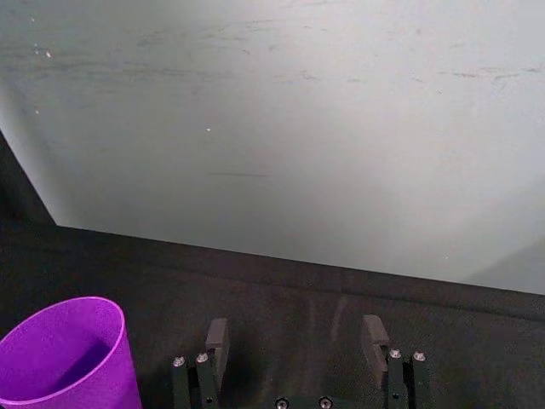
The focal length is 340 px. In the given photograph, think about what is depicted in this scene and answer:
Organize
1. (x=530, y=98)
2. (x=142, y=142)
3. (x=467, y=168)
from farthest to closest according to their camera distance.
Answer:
1. (x=142, y=142)
2. (x=467, y=168)
3. (x=530, y=98)

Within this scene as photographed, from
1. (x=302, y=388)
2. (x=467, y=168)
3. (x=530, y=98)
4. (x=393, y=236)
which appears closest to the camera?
(x=302, y=388)

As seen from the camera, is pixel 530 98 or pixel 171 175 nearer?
pixel 530 98

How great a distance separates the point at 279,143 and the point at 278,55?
14.8 centimetres

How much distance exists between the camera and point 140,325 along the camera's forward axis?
287 mm

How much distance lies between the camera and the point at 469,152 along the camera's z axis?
533 millimetres

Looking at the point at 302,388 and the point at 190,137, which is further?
the point at 190,137

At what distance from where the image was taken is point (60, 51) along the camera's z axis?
0.642 m

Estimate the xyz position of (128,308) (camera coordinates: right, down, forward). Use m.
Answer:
(-0.131, 0.095, 0.305)

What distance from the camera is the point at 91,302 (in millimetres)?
203

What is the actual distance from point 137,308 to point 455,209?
535 mm

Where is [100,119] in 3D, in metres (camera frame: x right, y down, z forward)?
(-0.356, -0.178, 0.693)

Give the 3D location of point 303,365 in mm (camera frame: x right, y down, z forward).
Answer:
(24, 120, 249)

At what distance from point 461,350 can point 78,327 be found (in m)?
0.272

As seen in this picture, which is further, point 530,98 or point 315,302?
point 530,98

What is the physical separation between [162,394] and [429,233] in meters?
0.545

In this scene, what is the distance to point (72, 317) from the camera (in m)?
0.206

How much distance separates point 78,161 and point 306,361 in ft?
2.405

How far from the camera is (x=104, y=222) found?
851 millimetres

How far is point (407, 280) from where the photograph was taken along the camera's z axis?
1.034 feet

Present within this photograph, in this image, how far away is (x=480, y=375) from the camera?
0.236m

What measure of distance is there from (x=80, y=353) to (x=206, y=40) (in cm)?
50.4

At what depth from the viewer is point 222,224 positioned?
0.745 meters
